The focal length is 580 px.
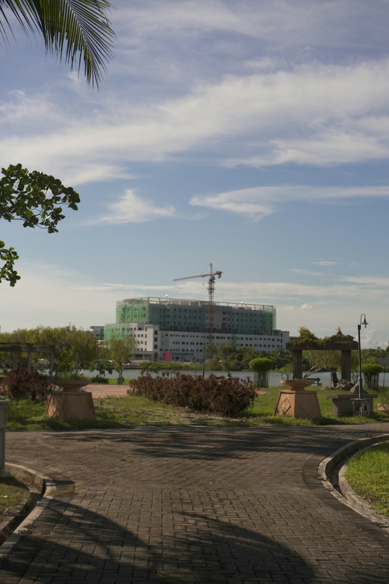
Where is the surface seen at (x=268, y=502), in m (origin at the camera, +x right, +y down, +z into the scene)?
(0.82, 2.33, 6.40)

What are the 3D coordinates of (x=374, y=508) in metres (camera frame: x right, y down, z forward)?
(1.97, 2.36, 6.31)

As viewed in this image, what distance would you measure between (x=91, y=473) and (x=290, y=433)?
6237 millimetres

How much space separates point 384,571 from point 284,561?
0.73 metres

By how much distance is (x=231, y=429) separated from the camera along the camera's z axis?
1340 centimetres

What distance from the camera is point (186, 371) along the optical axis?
63594 mm

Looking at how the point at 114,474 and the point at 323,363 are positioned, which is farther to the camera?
the point at 323,363

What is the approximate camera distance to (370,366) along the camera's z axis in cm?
3039

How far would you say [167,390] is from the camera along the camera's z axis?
64.1ft

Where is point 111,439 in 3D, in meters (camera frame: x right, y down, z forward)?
(-1.61, 2.85, 11.18)

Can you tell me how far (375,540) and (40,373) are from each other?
18.3 metres

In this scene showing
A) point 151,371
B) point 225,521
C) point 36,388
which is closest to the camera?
point 225,521

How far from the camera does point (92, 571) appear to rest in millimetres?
4164

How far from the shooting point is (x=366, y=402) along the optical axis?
1770 cm

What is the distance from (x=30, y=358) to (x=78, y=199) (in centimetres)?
1825

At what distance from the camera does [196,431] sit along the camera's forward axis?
1265cm

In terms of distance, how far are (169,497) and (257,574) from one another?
97.5 inches

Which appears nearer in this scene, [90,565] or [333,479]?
[90,565]

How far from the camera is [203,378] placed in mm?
17750

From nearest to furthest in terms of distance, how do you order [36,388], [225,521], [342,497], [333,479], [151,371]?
1. [225,521]
2. [342,497]
3. [333,479]
4. [36,388]
5. [151,371]

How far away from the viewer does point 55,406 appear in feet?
46.8

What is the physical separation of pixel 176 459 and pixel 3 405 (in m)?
3.00

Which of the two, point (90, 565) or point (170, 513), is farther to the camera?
point (170, 513)
